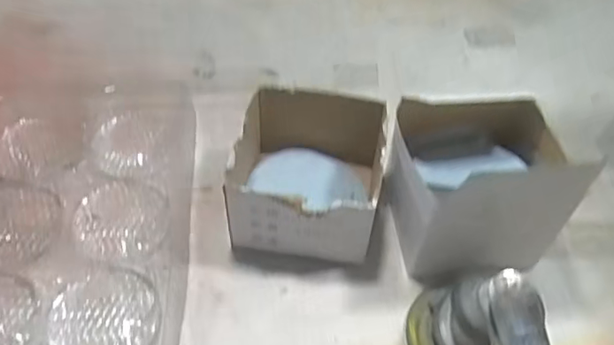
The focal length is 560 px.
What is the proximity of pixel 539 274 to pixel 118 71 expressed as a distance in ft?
1.803

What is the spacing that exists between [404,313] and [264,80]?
1.216ft

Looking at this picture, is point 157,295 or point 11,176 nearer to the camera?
point 157,295

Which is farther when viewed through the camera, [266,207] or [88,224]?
[88,224]

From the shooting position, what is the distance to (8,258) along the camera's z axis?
54.1cm

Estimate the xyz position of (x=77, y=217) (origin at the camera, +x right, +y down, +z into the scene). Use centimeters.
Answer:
(-23.6, 4.6, 57.4)

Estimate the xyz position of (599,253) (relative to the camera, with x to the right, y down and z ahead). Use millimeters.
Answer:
(302, 84, 577)

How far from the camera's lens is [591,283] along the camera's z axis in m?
0.552

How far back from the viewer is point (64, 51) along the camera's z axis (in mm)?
756

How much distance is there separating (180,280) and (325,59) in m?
0.390

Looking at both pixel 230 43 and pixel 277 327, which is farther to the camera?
pixel 230 43

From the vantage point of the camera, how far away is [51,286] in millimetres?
523

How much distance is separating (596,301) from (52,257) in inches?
20.82

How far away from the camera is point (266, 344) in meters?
0.492

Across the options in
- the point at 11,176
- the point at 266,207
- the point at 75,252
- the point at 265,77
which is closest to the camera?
the point at 266,207

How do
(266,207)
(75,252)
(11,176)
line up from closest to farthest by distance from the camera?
(266,207), (75,252), (11,176)

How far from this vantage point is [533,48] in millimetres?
875

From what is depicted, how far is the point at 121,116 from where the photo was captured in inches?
26.10

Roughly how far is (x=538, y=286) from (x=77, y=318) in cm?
43.7

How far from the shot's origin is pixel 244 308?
0.515 meters

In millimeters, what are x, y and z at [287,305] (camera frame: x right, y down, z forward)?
(-18, 123, 515)

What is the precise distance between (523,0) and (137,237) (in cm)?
73.8

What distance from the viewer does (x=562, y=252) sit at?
577mm
